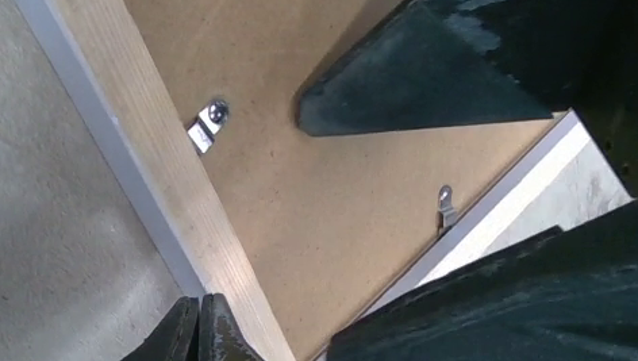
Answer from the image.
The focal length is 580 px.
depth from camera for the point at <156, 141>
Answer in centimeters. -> About 13.0 centimeters from the camera.
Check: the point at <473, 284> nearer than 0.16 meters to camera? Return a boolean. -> True
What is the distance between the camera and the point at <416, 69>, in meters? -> Estimated at 0.159 meters.
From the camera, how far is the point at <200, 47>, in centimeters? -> Roughly 14.4 centimeters from the viewpoint.
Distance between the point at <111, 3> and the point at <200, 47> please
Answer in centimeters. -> ~3.1 centimeters
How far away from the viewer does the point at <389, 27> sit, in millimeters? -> Maybe 151 millimeters.
